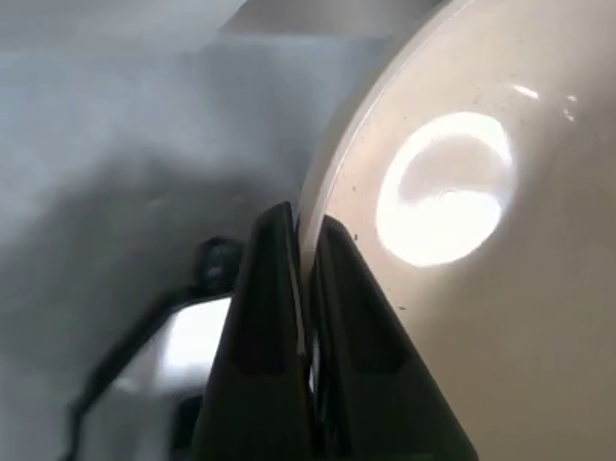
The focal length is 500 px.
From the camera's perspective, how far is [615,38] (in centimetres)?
16.2

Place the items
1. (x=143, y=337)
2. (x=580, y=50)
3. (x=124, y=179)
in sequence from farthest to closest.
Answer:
(x=124, y=179)
(x=143, y=337)
(x=580, y=50)

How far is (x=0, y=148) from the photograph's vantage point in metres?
0.56

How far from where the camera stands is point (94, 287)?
0.64m

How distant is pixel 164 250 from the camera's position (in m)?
0.67

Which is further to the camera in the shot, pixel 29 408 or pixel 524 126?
pixel 29 408

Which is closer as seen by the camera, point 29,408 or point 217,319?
point 217,319

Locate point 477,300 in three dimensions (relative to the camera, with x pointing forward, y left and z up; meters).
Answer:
(0.203, -0.067, -0.028)

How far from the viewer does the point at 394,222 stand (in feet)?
0.61

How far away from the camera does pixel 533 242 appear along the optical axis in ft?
0.66

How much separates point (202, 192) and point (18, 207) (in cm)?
23.3

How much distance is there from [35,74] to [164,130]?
0.16 meters

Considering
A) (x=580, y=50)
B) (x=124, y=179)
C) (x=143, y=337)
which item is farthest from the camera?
(x=124, y=179)

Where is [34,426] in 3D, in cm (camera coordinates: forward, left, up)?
(64.5, 38.1, -27.4)

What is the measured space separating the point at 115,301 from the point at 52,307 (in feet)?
0.27

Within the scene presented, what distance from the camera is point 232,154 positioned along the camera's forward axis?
0.69 metres

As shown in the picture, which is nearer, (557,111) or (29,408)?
(557,111)

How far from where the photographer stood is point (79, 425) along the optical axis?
1.497 feet

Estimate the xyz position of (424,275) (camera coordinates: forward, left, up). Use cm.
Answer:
(19.8, -4.5, -1.8)

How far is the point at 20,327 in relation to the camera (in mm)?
608

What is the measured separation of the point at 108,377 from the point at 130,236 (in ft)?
0.77
